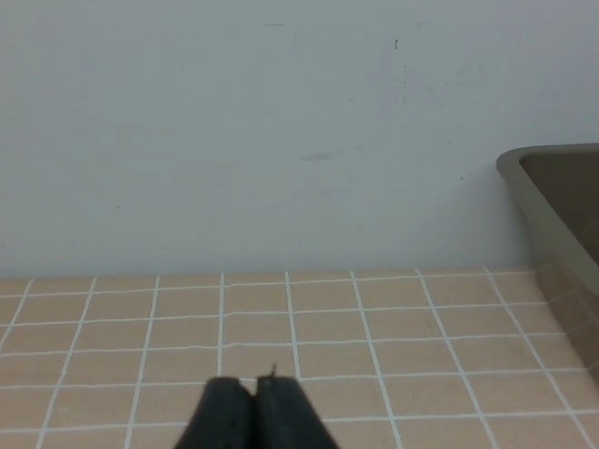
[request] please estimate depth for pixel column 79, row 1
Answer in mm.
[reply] Depth: 506 millimetres.
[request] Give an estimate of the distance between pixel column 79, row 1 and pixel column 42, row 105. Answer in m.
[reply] Around 0.073 metres, point to point.
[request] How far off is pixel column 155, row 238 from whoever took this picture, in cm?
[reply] 57.7 centimetres.
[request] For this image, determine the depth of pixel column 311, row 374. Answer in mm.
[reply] About 473 millimetres from the camera.
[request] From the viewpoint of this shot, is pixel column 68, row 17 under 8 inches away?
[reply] No.
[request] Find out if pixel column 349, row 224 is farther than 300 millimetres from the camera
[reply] Yes.
